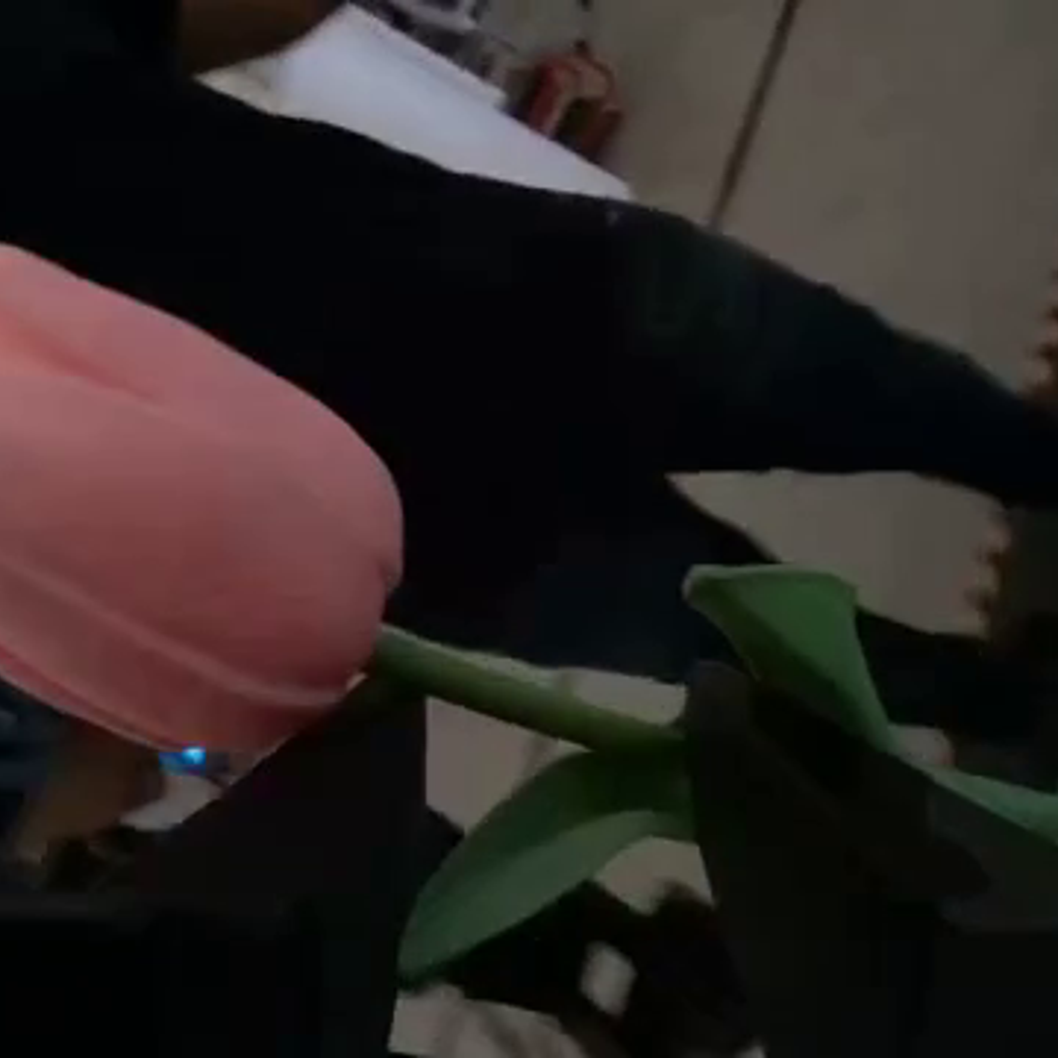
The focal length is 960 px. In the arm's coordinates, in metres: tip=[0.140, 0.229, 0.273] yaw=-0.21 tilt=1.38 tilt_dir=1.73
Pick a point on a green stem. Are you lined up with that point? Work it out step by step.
Green stem: pixel (512, 700)
Spot straight below the gripper: (566, 697)
Gap right in the picture ≈ -0.002 m
Gap up in the picture ≈ -0.002 m
Picture right, in the arm's axes = (cos(yaw), sin(yaw)) = (cos(-0.21), sin(-0.21)) = (0.978, -0.208)
Picture up, in the arm's axes = (-sin(yaw), cos(yaw)) = (0.208, 0.978)
Move = gap right × picture right + gap up × picture up = -0.002 × (0.978, -0.208) + (-0.002) × (0.208, 0.978) = (-0.002, -0.002) m
Target = tip + move = (0.140, 0.229) + (-0.002, -0.002) = (0.138, 0.227) m
Distance to move = √((-0.002)² + (-0.002)²) = 0.003 m
Lined up (within 0.02 m)? 0.003 < 0.02, so yes
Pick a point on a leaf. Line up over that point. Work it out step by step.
Leaf: pixel (603, 797)
Spot straight below the gripper: (566, 697)
Gap right in the picture ≈ -0.008 m, ignoring height (the point only appears right of the landing spot because of the viewpoint)
Gap up in the picture ≈ -0.007 m
Picture right, in the arm's axes = (cos(yaw), sin(yaw)) = (cos(-0.21), sin(-0.21)) = (0.978, -0.208)
Picture up, in the arm's axes = (-sin(yaw), cos(yaw)) = (0.208, 0.978)
Move = gap right × picture right + gap up × picture up = -0.008 × (0.978, -0.208) + (-0.007) × (0.208, 0.978) = (-0.009, -0.005) m
Target = tip + move = (0.140, 0.229) + (-0.009, -0.005) = (0.131, 0.224) m
Distance to move = √((-0.009)² + (-0.005)²) = 0.010 m
Already lined up (within 0.02 m)? 0.010 < 0.02, so yes
